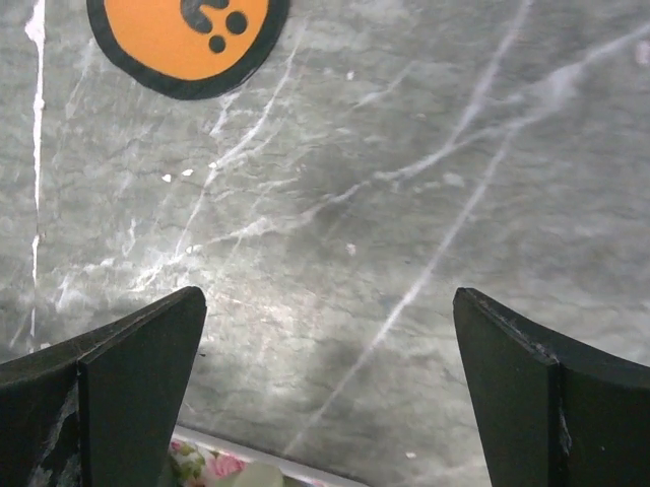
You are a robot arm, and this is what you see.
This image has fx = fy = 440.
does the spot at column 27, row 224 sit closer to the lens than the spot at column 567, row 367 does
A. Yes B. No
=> B
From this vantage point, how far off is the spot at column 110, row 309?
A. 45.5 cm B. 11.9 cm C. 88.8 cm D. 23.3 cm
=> D
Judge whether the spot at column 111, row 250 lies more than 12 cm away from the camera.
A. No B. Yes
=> B
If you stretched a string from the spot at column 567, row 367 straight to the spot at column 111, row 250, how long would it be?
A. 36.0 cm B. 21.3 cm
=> B
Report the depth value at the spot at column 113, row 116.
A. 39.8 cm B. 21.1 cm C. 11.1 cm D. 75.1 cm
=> B
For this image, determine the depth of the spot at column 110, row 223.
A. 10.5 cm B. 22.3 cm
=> B
